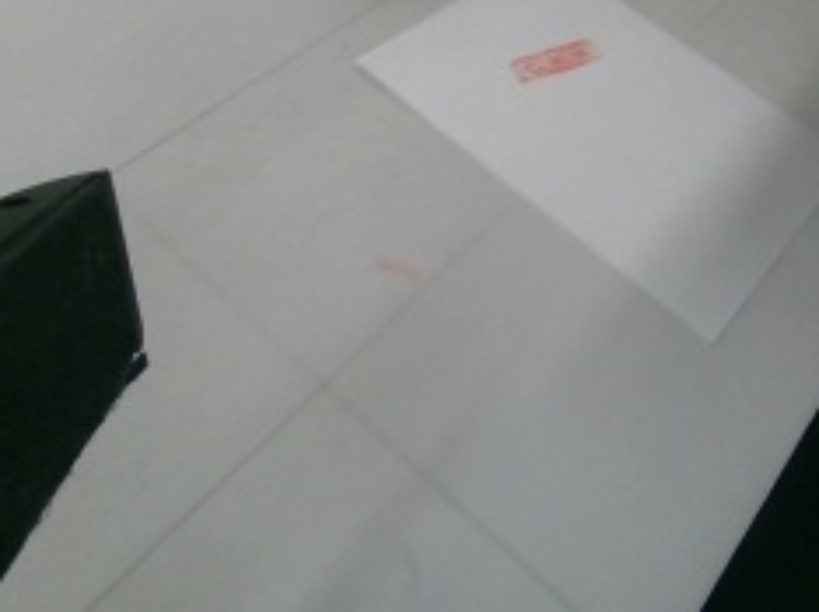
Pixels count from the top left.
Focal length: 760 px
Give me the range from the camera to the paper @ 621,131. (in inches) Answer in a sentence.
In camera coordinates, the paper @ 621,131 has a depth of 10.5 in.
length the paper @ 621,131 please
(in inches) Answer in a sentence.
The longest measurement of the paper @ 621,131 is around 5.8 in.
